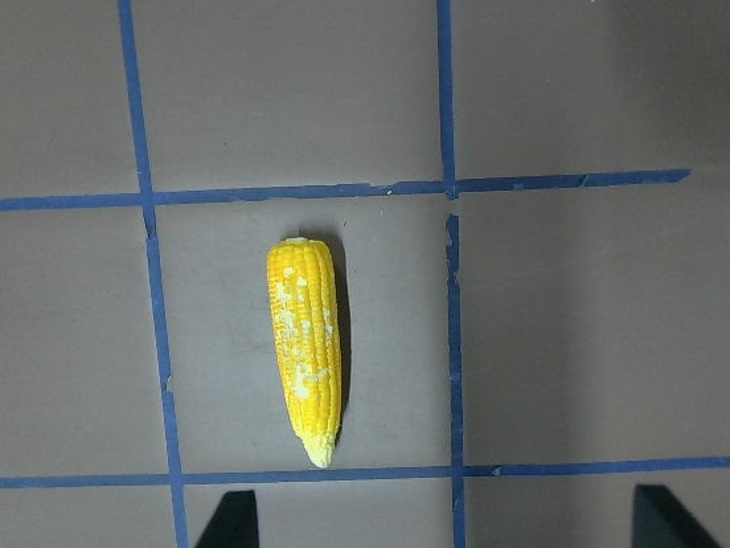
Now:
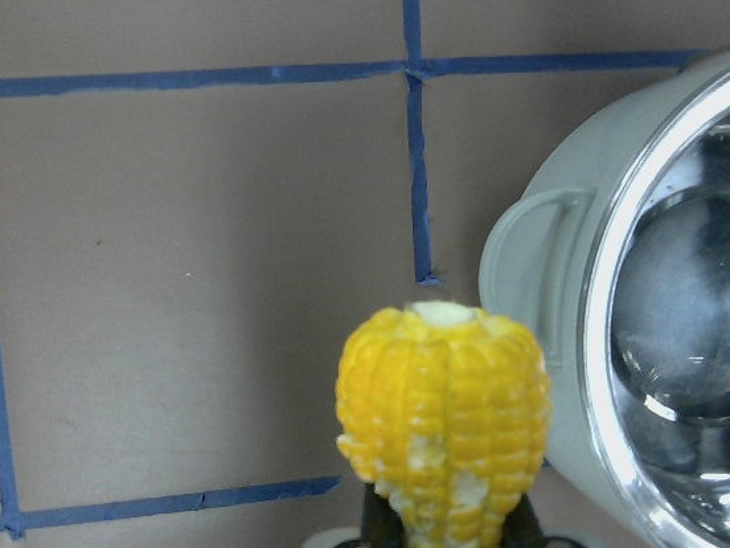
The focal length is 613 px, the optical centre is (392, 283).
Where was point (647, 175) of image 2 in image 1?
out of view
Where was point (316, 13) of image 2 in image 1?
out of view
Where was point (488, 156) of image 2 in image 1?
out of view
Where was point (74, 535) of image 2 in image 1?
[488, 202]
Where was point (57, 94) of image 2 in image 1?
out of view
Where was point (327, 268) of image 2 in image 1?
[698, 0]
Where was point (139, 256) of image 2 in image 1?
out of view
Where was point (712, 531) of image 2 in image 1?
out of view
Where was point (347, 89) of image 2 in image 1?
out of view
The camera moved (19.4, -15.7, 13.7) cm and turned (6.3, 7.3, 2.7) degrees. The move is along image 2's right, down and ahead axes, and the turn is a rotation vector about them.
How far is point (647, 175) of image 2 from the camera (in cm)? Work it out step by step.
Match in image 1: out of view, so can't triangulate
Depth by eye: about 23.8 cm
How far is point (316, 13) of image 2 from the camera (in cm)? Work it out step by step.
Match in image 1: out of view, so can't triangulate
Depth by eye: about 34.7 cm
